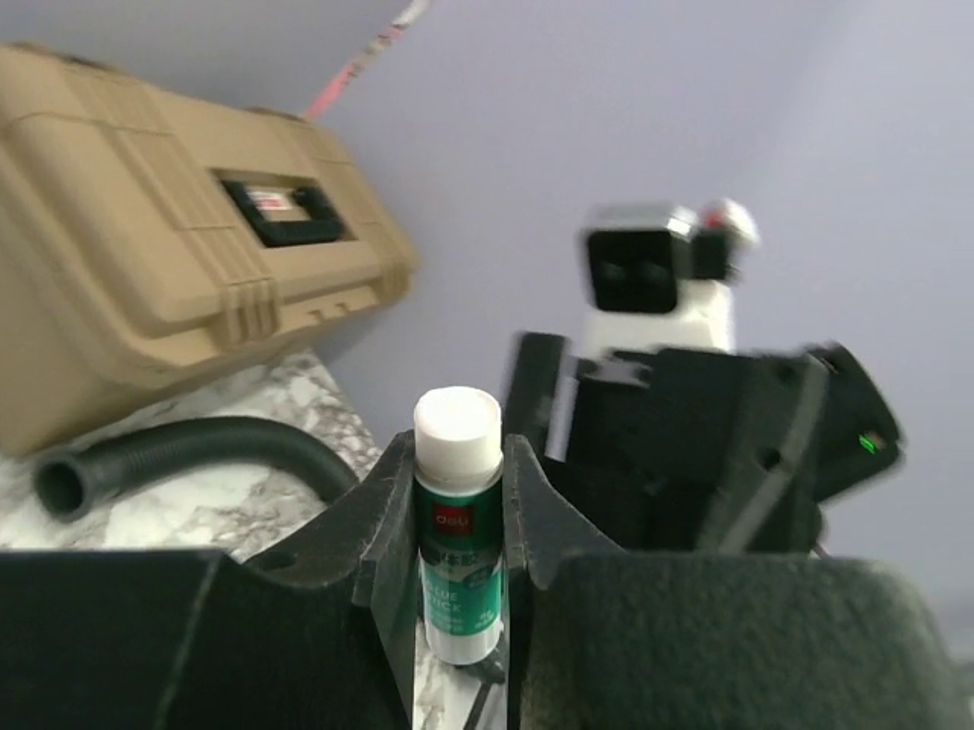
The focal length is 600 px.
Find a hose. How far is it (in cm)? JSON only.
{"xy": [76, 479], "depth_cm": 45.2}
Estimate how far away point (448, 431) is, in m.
0.12
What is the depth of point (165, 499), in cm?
53.4
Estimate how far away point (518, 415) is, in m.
0.23
